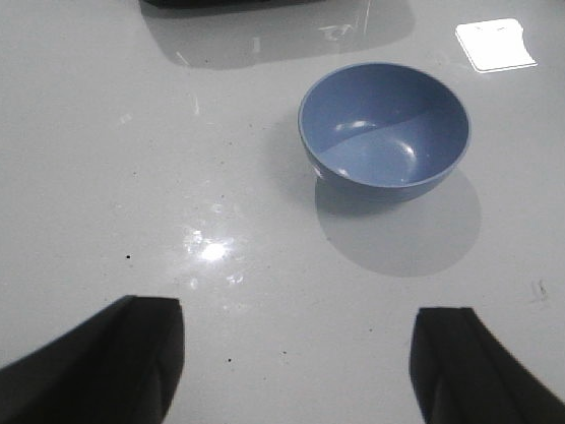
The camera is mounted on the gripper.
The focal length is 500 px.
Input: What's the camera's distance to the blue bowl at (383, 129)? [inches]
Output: about 17.8in
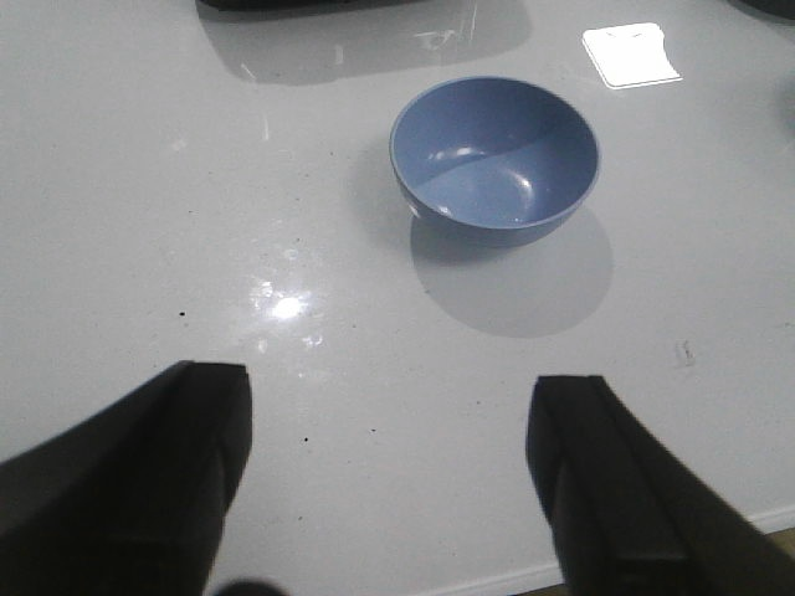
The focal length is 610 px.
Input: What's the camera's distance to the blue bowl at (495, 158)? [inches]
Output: about 17.9in
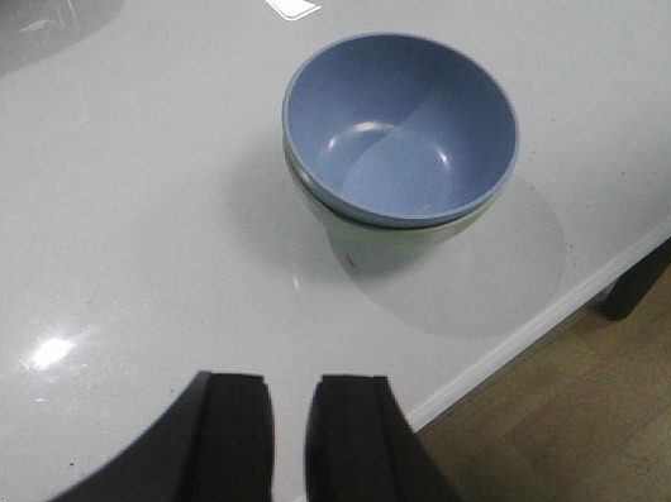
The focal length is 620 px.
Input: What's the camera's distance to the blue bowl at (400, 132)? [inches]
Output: about 16.2in
